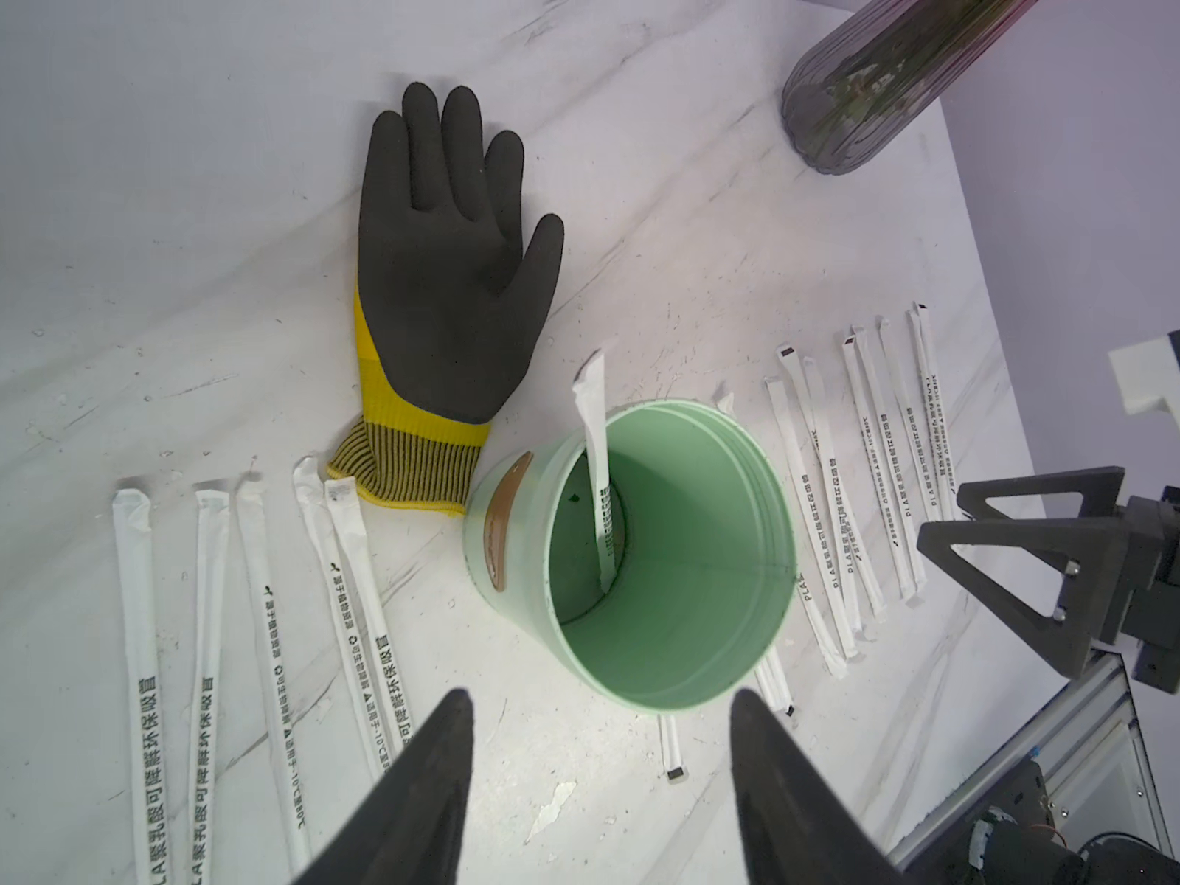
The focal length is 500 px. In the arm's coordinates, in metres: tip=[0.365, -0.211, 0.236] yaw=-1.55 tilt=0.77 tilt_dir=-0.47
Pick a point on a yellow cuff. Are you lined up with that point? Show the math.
Yellow cuff: at (421, 461)
Where the gripper would land, going straight down: (454, 598)
Gap right in the image ≈ -0.023 m
Gap up in the image ≈ 0.073 m
Image right, in the arm's axes = (cos(yaw), sin(yaw)) = (cos(-1.55), sin(-1.55)) = (0.021, -1.000)
Image up, in the arm's axes = (-sin(yaw), cos(yaw)) = (1.000, 0.021)
Move = gap right × image right + gap up × image up = -0.023 × (0.021, -1.000) + 0.073 × (1.000, 0.021) = (0.073, 0.025) m
Goal = tip + move = (0.365, -0.211) + (0.073, 0.025) = (0.438, -0.186) m
Distance to move = √(0.073² + 0.025²) = 0.077 m
Lined up (within 0.02 m)? 0.077 ≥ 0.02, so no
